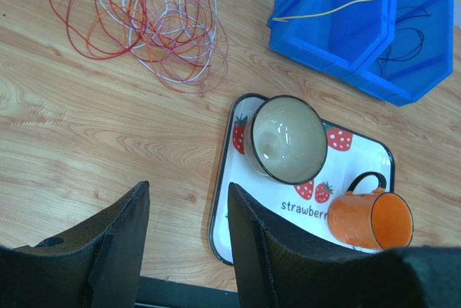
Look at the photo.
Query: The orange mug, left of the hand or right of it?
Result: right
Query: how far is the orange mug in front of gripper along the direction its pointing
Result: roughly 4.2 inches
